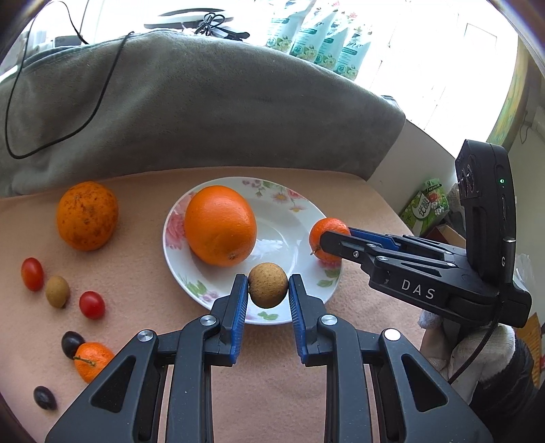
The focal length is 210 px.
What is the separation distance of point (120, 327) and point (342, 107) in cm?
38.6

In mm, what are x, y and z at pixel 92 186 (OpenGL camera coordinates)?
(-173, 39, -148)

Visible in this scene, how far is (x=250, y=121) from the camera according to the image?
243 millimetres

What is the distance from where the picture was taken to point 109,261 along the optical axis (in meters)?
0.158

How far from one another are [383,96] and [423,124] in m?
1.636

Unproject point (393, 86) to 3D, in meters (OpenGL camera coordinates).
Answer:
(0.881, 0.989, -1.038)

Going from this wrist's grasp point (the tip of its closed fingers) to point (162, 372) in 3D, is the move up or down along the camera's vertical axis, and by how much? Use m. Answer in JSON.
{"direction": "down", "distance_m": 0.021}

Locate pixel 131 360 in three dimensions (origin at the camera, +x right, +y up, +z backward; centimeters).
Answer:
(-4.8, -4.7, -5.0)

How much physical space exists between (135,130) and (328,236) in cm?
22.3

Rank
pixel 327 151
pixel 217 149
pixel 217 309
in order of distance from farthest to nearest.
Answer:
1. pixel 327 151
2. pixel 217 149
3. pixel 217 309

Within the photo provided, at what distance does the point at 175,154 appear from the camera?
233 millimetres

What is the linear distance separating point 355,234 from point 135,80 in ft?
0.908

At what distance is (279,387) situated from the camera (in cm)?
12.9

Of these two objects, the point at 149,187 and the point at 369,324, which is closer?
the point at 369,324

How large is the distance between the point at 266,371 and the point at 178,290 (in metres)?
0.102

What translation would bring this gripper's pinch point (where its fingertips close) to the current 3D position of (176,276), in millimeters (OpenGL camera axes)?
(-69, -3, -13)

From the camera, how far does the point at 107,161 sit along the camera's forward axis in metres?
0.183

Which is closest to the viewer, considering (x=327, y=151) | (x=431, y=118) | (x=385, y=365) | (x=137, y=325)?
(x=385, y=365)

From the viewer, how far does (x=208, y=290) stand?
15.5 cm

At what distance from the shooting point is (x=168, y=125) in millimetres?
194

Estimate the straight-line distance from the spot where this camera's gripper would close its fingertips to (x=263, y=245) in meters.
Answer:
0.096

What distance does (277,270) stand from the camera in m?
0.115

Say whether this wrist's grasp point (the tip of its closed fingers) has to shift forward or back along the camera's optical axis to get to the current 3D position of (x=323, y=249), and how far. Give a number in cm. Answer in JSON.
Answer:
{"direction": "forward", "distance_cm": 3.9}

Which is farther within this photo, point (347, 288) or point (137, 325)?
point (347, 288)

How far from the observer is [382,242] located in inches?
6.62

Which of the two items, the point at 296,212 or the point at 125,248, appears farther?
the point at 296,212
